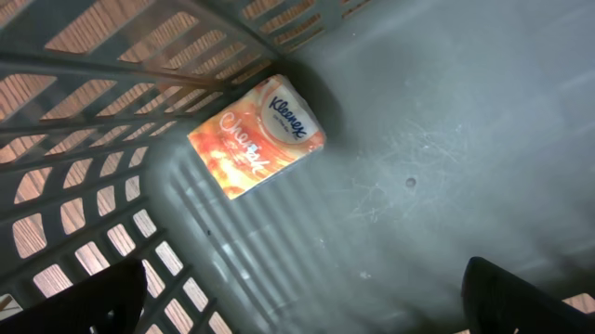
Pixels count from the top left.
* **jaws-to-orange box at (263, 134) translation:** left 0.020 meters, then up 0.011 meters, then forward 0.100 meters
